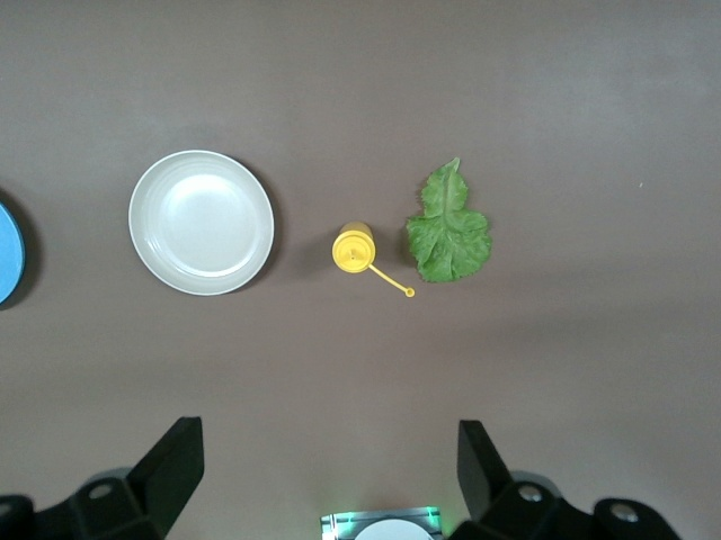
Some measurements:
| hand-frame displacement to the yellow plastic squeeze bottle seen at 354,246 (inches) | right by 0.2 / up by 2.0 / forward by 12.4 |
